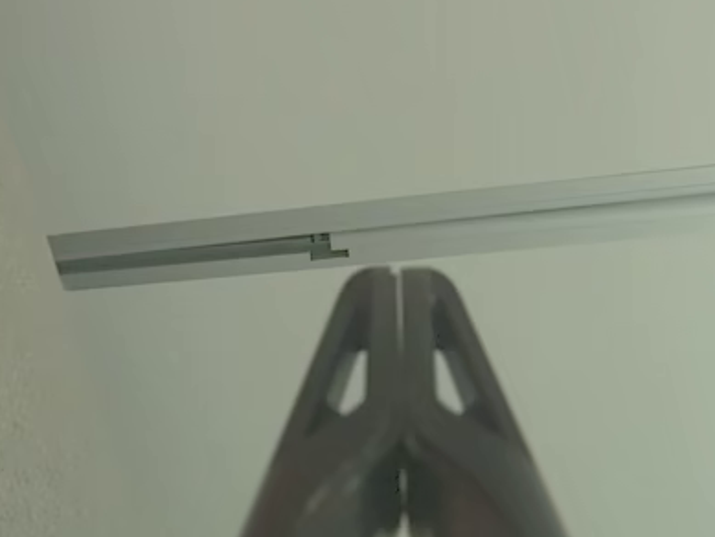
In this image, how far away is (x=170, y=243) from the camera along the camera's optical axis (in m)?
0.81

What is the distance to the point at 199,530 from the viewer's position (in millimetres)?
1003

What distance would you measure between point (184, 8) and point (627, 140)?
0.39 meters

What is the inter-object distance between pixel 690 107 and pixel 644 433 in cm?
36.7

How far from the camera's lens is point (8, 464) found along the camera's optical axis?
1.205 ft

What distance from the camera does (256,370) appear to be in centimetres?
89.3

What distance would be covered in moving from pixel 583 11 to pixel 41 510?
1.765 feet

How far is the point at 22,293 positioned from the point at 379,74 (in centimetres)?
39.0

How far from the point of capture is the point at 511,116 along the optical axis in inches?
29.62

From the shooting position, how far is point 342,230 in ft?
2.66

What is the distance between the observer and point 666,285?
84.3 centimetres

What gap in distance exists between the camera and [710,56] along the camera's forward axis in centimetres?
72.4

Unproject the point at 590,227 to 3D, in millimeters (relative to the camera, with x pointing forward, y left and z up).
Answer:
(811, -215, 39)

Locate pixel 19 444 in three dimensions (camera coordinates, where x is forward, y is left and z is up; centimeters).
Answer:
(38.1, 13.7, -7.1)

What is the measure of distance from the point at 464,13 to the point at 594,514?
58.8cm

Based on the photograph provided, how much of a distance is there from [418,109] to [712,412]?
46.8 cm

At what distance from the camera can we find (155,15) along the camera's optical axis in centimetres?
69.0

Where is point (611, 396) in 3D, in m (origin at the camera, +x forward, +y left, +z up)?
(0.914, -0.262, -0.130)
